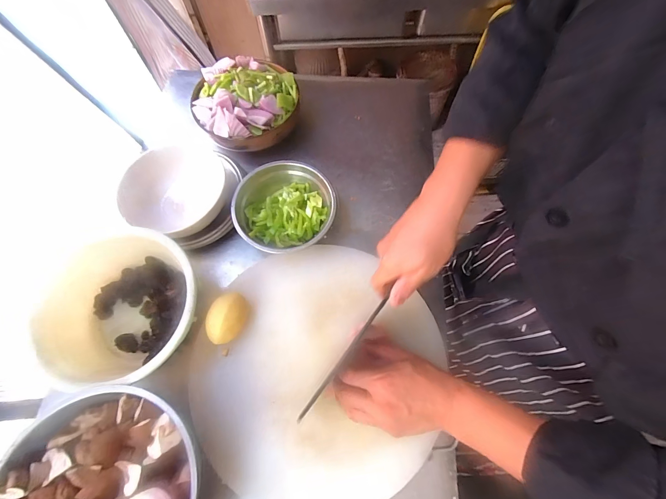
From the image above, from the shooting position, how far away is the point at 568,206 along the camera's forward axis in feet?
0.847

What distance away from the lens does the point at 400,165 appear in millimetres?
610

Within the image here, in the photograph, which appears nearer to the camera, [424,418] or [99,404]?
[424,418]

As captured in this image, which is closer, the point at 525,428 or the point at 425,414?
the point at 525,428

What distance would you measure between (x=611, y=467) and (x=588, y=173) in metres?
0.246

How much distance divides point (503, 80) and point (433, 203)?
0.484 ft

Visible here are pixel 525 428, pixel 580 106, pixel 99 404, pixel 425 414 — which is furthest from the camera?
pixel 99 404

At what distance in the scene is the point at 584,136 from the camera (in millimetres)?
228

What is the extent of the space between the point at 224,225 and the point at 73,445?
35.2 cm

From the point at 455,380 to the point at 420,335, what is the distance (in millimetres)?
96

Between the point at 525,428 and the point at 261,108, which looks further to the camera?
the point at 261,108

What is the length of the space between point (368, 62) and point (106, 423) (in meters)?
1.910

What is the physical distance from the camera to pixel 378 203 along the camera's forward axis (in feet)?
1.873

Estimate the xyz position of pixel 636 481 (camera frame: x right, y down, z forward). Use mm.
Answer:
(242, 185, 247)

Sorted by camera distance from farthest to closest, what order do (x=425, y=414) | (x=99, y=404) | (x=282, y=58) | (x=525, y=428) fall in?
(x=282, y=58)
(x=99, y=404)
(x=425, y=414)
(x=525, y=428)

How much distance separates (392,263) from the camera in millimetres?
385

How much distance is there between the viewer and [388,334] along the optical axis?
1.537ft

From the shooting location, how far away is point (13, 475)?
0.356 m

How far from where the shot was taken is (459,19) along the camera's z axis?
3.715ft

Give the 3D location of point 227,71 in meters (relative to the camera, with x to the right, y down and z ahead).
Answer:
(-0.203, -0.341, 0.599)

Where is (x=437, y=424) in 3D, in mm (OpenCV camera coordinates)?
(123, 208, 368)

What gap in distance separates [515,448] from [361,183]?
446 millimetres

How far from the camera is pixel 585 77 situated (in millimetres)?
218
